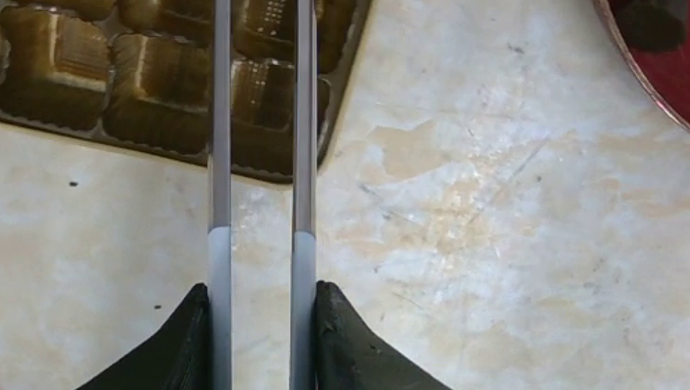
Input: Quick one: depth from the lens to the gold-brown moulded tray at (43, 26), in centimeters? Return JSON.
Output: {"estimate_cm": 23.7}
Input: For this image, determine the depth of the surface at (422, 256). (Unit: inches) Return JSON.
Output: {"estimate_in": 12.7}
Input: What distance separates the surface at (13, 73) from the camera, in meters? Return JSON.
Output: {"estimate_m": 0.230}
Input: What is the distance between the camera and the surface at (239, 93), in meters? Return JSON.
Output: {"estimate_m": 0.260}
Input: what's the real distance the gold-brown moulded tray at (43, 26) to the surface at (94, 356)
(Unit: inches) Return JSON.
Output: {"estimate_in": 7.1}
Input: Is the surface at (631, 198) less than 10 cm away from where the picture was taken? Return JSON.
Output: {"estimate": false}
